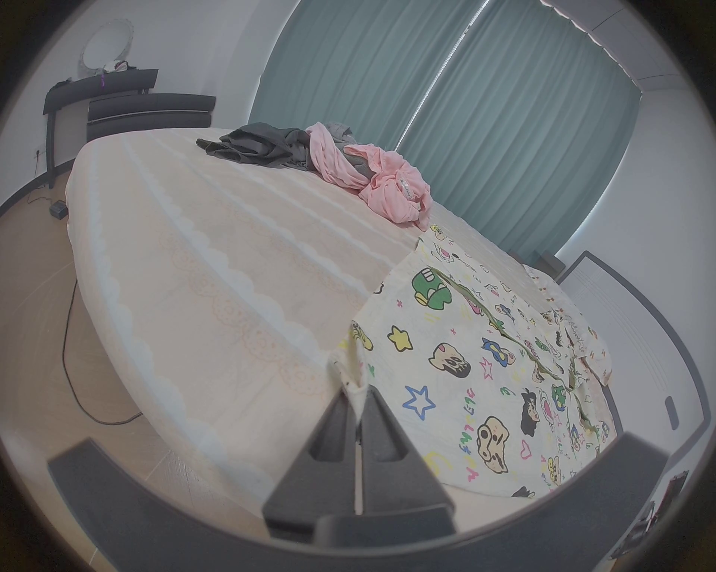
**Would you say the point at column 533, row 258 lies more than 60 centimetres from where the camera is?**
yep

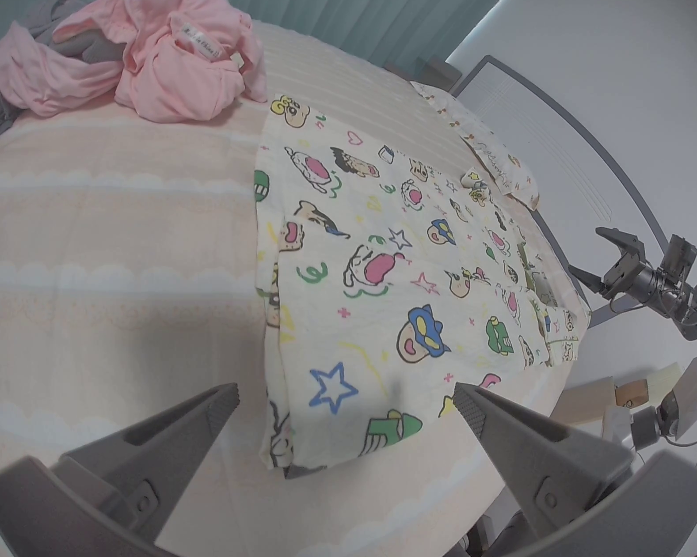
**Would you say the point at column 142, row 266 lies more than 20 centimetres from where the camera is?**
nope

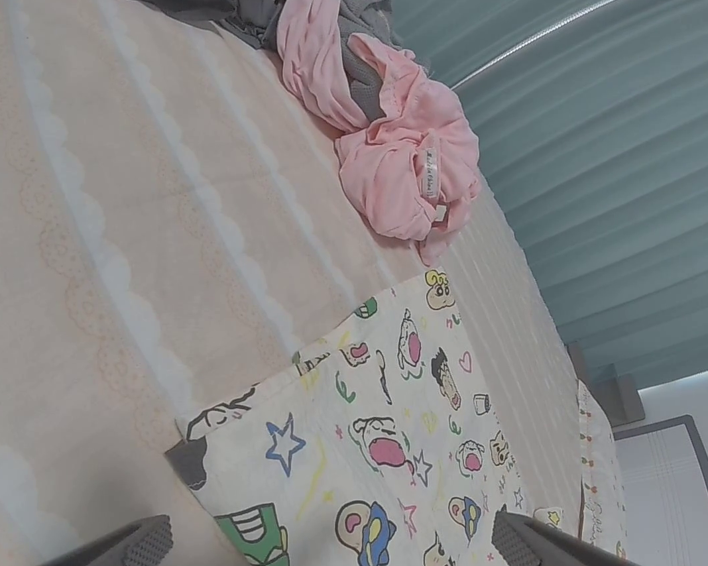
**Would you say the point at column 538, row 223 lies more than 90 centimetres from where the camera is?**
yep

